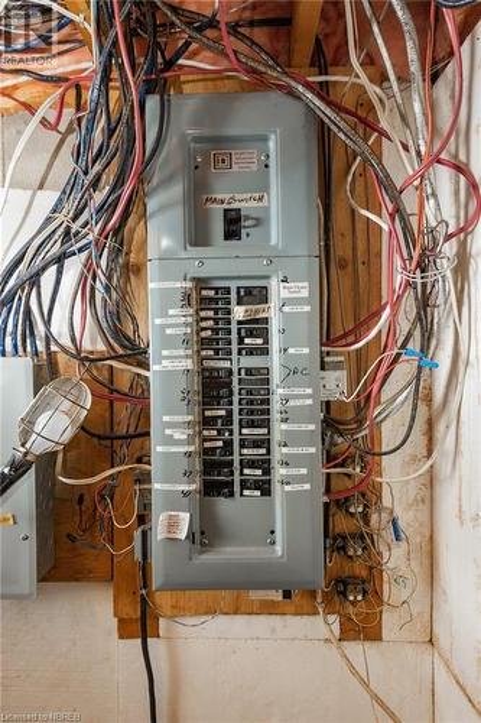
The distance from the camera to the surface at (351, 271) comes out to 1.341 m.
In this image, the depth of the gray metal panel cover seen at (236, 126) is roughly 1.159 m.
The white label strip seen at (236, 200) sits 1.178 m from the camera.
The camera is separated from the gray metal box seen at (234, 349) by 1.173 m.
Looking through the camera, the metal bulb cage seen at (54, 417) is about 1.144 m away.
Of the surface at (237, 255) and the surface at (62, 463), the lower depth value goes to the surface at (237, 255).
